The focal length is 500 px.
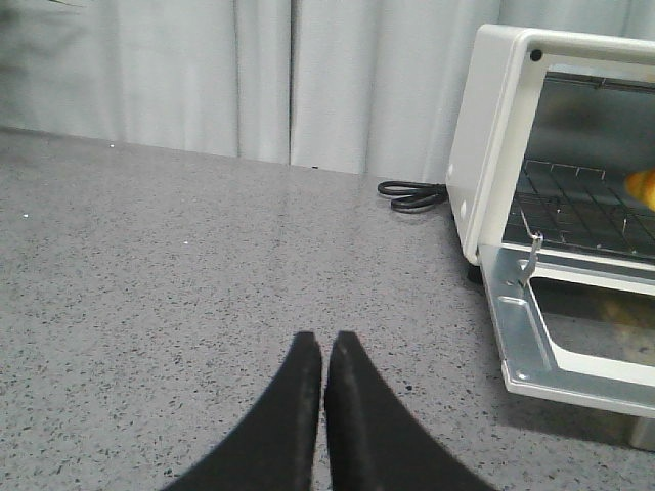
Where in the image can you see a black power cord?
[411,195]

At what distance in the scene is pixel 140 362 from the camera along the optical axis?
0.995 ft

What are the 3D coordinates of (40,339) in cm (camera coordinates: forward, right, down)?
(31.7, -17.9, 7.1)

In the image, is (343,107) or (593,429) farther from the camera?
(343,107)

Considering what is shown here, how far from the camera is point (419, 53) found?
0.628m

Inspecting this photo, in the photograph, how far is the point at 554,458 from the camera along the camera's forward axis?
0.869 ft

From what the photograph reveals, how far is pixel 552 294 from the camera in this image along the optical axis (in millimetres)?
424

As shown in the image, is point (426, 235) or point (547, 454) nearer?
point (547, 454)

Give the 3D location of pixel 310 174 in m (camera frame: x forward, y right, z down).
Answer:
(0.661, -0.023, -0.066)

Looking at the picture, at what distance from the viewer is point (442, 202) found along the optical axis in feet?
1.990

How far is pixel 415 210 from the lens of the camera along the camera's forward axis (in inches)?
22.81

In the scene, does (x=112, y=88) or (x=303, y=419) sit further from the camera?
(x=112, y=88)

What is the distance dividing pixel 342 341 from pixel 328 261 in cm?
33.8

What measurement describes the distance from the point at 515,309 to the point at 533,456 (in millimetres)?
92

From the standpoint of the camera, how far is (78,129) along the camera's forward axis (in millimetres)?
714

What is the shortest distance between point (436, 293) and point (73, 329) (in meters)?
0.266

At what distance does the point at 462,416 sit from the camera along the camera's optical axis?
0.941ft

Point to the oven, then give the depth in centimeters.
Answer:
(492, 153), 37.2 centimeters
